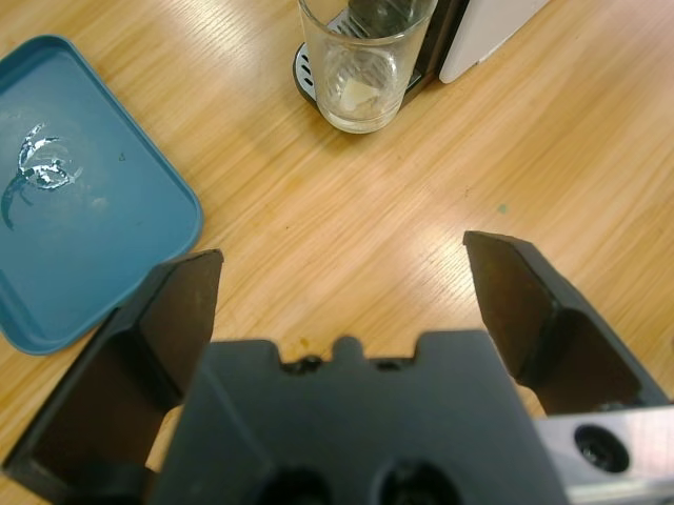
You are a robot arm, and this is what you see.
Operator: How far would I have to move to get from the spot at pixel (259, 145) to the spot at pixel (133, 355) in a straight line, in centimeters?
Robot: Approximately 22cm.
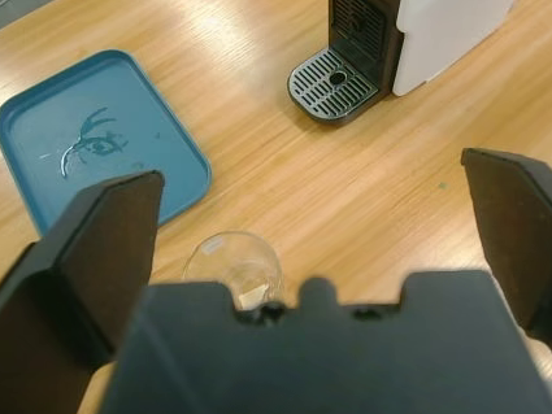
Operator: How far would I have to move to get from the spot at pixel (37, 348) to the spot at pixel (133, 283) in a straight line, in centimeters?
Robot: Approximately 3cm.
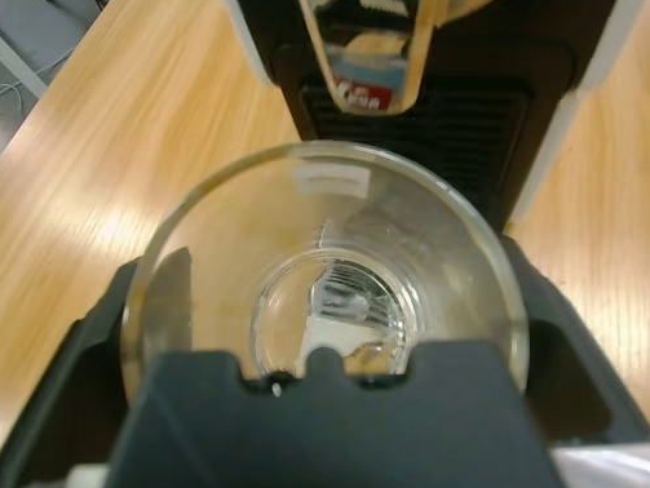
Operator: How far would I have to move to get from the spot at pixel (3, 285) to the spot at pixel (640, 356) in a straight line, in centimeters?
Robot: Approximately 38cm.
